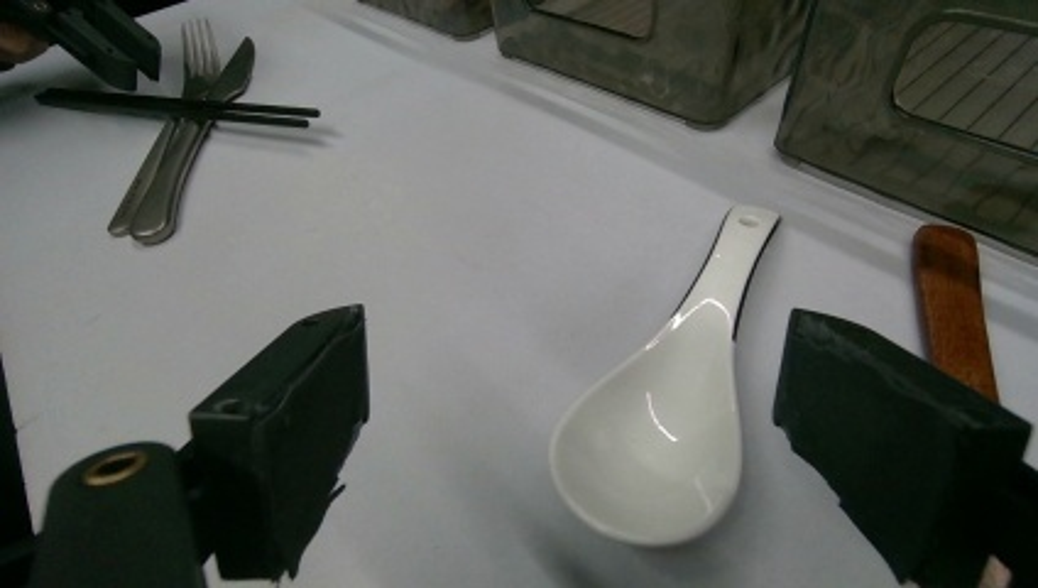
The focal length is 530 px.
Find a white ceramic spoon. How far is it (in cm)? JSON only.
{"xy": [647, 442], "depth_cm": 12.9}
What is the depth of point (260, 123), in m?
0.296
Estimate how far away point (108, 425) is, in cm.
17.2
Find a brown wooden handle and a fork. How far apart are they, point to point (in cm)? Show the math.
Brown wooden handle: pixel (946, 263), depth ≈ 16.0 cm
Fork: pixel (153, 226), depth ≈ 23.4 cm
Difference across the image ≈ 29.2 cm
Depth difference = 23.4 - 16.0 = 7.4 cm
Total distance = sqrt(difference across the image^2 + depth difference^2) = sqrt(29.2^2 + 7.4^2) = 30.1 cm
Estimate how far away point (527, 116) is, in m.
0.261
